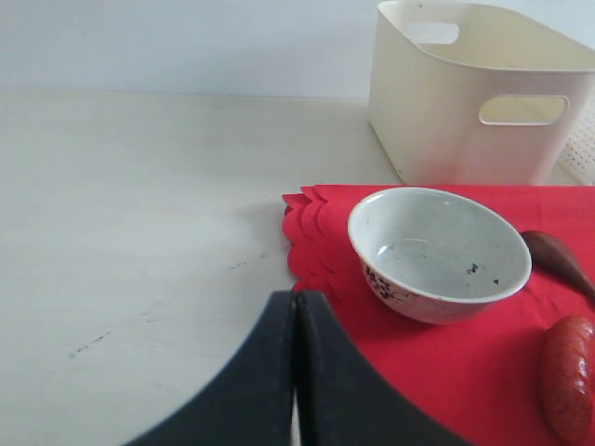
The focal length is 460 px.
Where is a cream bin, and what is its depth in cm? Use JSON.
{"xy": [474, 103], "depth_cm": 38.9}
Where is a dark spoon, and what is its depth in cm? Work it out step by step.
Location: (558, 261)
Opposite edges: (552, 278), (569, 249)
Apparent size = sqrt((569 - 552)**2 + (278 - 249)**2) = 34 px
Physical size ~ 2.9 cm
Distance = focal length * physical size / apparent size = 460 * 2.9 / 34 = 39.2 cm
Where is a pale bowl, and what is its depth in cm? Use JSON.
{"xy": [437, 252], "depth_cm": 37.2}
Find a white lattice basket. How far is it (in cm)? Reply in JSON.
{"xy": [585, 150], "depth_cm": 52.0}
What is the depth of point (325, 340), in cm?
9.0
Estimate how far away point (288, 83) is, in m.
0.664
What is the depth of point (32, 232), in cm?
40.3
